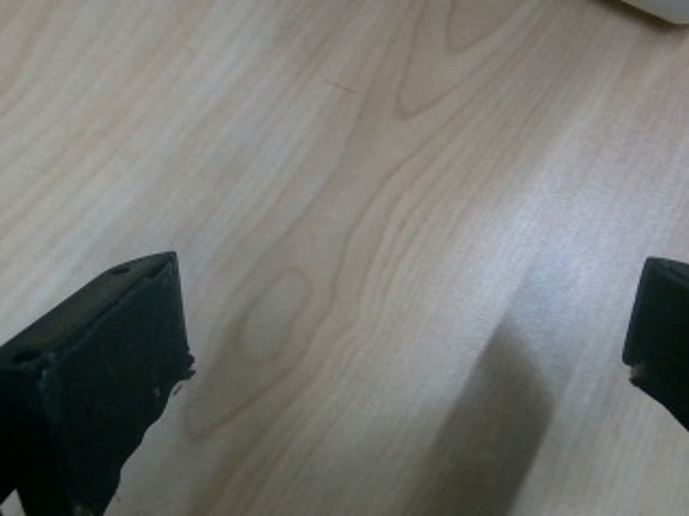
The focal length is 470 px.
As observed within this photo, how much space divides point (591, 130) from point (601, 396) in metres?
0.077

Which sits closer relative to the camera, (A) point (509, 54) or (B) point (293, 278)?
(B) point (293, 278)

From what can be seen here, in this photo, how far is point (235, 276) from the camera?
0.385ft

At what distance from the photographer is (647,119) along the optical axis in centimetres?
13.8

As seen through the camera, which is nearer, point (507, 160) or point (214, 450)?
point (214, 450)

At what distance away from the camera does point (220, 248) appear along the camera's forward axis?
11.9 cm

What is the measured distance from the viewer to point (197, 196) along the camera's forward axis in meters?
0.123

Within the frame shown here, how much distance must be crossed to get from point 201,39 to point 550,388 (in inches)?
5.31

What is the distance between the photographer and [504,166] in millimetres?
130

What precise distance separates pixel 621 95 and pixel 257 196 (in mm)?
115

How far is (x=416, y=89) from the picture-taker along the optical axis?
0.136 metres

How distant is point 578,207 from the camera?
12.8cm

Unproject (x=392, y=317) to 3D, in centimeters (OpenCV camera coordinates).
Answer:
(1.2, 1.5, 11.6)

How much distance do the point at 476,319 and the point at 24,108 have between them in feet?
0.432

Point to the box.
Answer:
(672, 11)

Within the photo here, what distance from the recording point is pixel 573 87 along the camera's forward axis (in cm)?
14.0

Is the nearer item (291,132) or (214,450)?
(214,450)

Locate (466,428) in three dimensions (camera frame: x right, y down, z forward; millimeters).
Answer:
(29, 40, 109)
